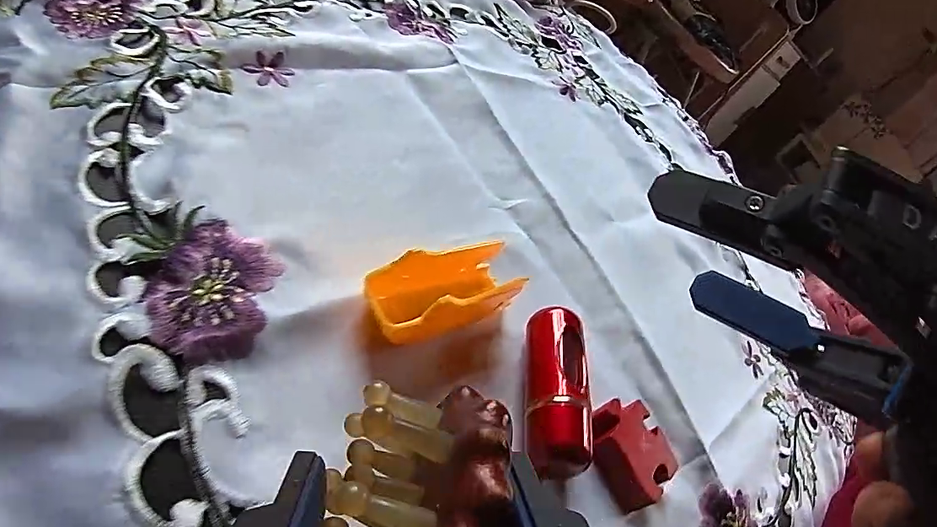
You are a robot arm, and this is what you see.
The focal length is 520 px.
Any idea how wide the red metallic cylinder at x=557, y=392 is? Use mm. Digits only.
26
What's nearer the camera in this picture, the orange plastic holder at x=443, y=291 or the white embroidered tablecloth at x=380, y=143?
orange plastic holder
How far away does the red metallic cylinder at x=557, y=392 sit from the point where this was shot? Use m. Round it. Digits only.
0.19
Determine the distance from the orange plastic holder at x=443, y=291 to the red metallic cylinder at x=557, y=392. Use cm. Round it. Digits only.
6
